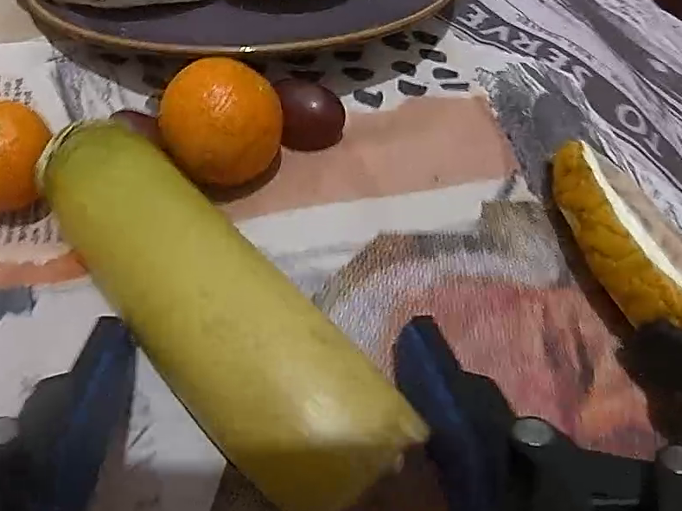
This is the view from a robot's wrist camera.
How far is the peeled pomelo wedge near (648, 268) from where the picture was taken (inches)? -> 4.6 in
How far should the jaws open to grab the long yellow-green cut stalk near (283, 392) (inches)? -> 1.3 in
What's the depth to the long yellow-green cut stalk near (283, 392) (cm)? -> 8.8 cm
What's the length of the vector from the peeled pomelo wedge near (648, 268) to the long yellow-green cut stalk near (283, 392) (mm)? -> 105 mm
